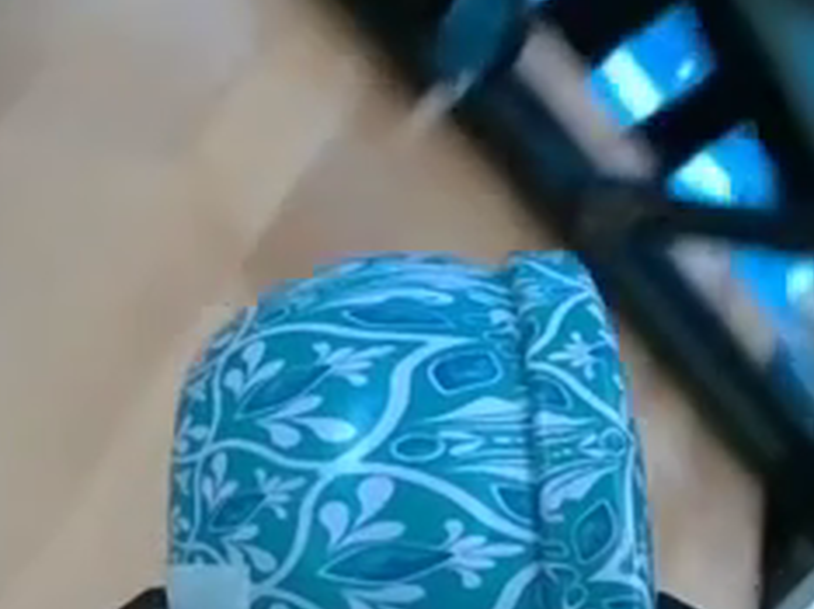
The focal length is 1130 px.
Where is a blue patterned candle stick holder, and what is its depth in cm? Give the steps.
Location: (412, 589)
Opposite edges: (167, 581), (651, 570)
Span in pixels = sqrt((651 - 167)^2 + (581 - 570)^2) = 484 px
True span ≈ 3.8 cm
Depth = focal length * true span / span in pixels = 1130 * 3.8 / 484 = 8.9 cm
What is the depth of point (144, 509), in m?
0.337
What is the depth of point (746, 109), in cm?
83.7
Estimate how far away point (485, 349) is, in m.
0.094
